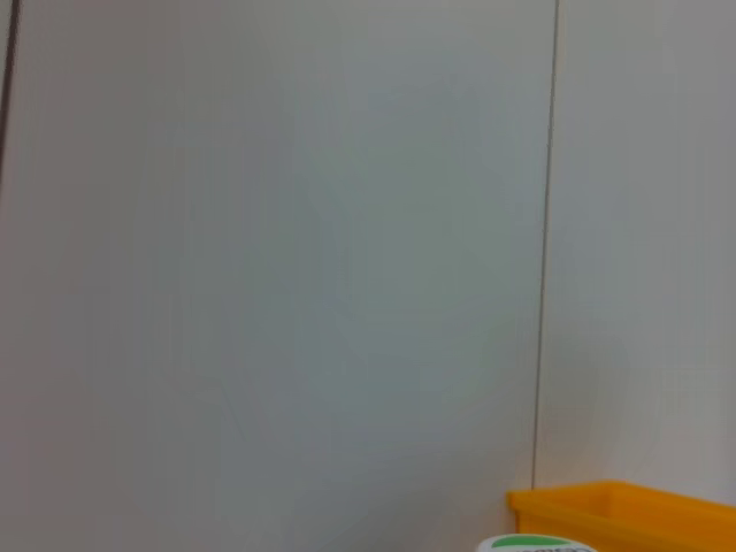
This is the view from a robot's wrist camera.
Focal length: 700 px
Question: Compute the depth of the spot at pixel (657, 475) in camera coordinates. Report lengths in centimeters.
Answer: 66.8 centimeters.

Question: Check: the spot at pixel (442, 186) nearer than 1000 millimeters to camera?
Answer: Yes.

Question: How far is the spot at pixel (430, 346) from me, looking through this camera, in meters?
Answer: 0.479 meters.

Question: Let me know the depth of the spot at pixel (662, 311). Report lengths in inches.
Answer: 26.5 inches.

